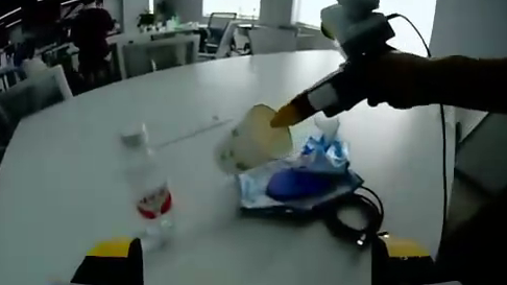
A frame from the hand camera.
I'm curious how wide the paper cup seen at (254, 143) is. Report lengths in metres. 0.051
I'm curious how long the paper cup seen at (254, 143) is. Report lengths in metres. 0.075
